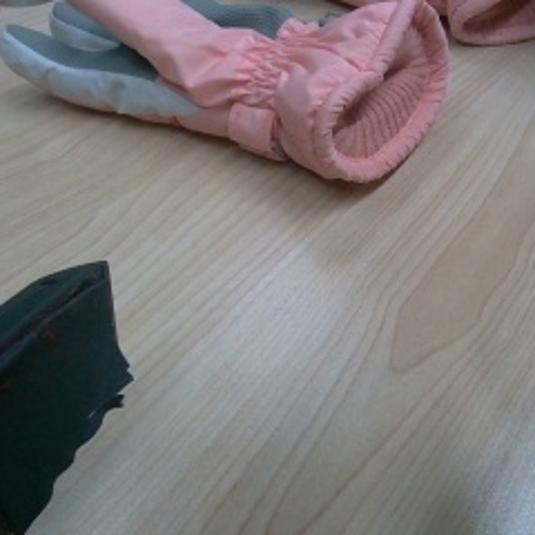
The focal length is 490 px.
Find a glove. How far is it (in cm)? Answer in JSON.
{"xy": [322, 94], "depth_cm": 17.3}
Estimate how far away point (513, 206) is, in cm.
18.9
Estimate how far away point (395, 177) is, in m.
0.20
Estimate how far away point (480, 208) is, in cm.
18.9
